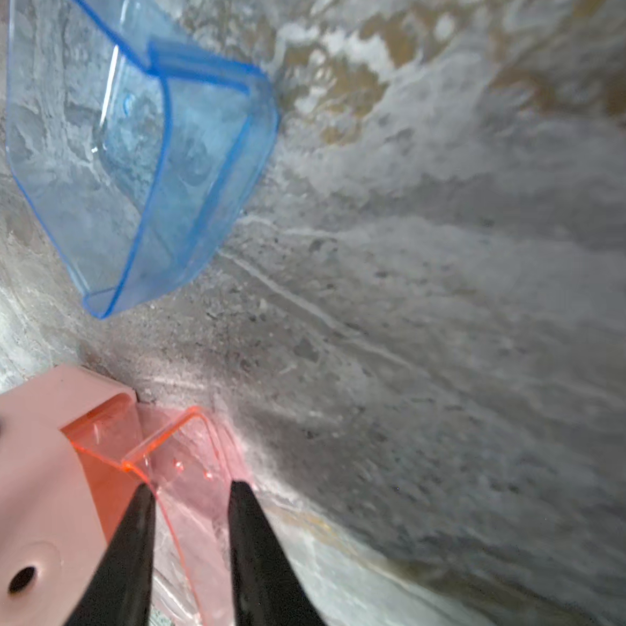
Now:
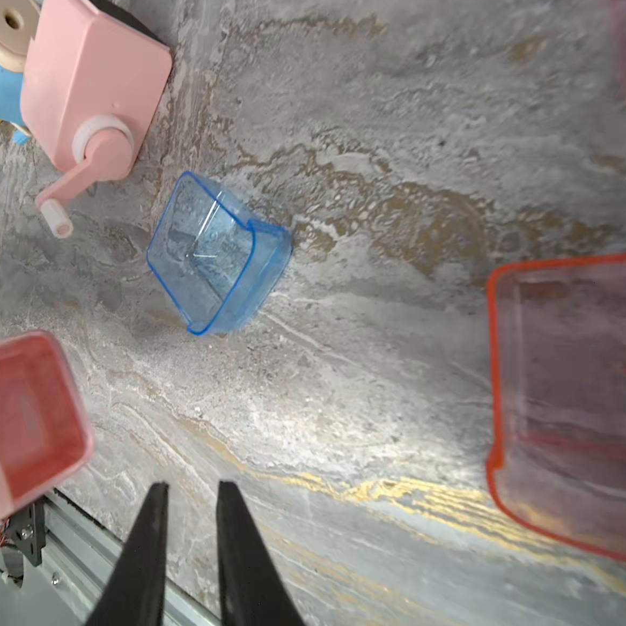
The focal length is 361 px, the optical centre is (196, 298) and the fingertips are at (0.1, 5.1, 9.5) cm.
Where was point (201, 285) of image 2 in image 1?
[125, 204]
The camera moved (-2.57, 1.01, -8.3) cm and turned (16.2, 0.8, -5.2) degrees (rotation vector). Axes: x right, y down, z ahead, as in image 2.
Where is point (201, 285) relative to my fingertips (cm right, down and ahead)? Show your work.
In image 1: (125, 204)
Lens distortion: small
Without the rotation = (125, 204) rotated by (-16.2, -0.8, 5.2) degrees = (126, 302)
Disparity in x = 126 - 201 = -75 px
Pixels from centre = 126 - 196 = -70 px
Depth = (focal length · move right - pixels from centre · move ahead) / disparity = (361 · (-2.57) - (-70) · (-8.3)) / (-75) = (-927.77 - 581) / (-75) = -1508.77 / (-75) = 20.1 cm
Right of the camera = (x - centre x) · depth / focal length = (201 - 196) · 20.1 / 361 = 0.3 cm
Down from the camera = (y - centre y) · depth / focal length = (285 - 298) · 20.1 / 361 = -0.7 cm
Offset = (right, down, depth) - fingertips = (0.3, -0.7, 20.1) - (0.1, 5.1, 9.5) = (0.2, -5.8, 10.6) cm
If I closed now, would that point be between the fingertips? no
